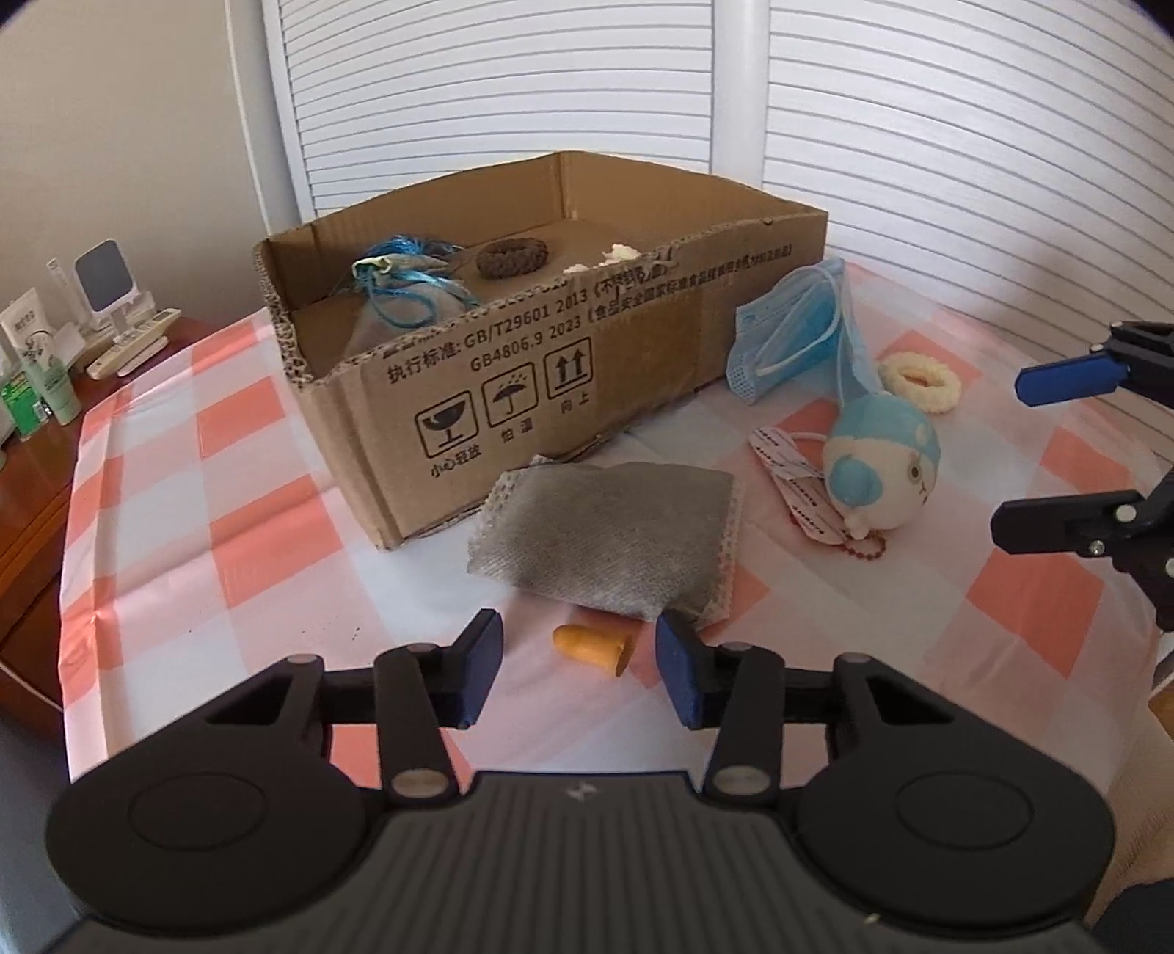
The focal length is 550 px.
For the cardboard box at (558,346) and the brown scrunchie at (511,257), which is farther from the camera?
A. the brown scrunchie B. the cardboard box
A.
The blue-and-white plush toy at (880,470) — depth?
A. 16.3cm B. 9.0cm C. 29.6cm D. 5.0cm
A.
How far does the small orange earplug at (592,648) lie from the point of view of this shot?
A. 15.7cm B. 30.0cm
A.
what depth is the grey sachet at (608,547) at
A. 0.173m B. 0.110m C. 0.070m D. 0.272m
A.
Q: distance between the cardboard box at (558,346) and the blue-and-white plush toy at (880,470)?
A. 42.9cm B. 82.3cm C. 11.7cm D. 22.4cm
C.
